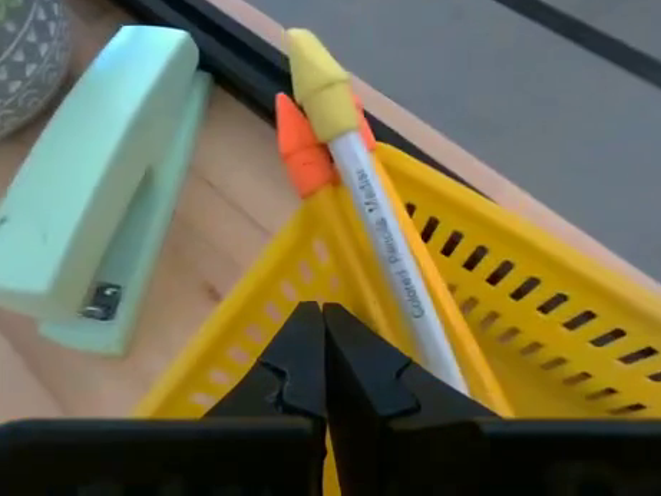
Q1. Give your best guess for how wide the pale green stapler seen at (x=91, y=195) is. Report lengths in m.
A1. 0.053 m

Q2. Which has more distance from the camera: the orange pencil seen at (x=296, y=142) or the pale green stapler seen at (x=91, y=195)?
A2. Looks like the pale green stapler.

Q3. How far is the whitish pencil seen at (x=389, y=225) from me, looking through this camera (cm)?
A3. Maybe 10.3 cm.

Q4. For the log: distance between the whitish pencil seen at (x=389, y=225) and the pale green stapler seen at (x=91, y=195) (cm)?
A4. My estimate is 8.4 cm.

